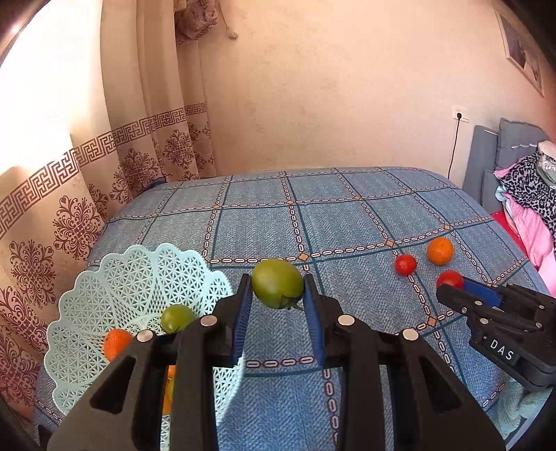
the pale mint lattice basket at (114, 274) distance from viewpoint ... 191 mm
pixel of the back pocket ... Not in view
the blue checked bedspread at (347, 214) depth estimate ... 327 mm
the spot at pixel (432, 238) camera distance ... 262 mm
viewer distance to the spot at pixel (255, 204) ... 364 mm
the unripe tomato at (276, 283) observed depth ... 108 mm
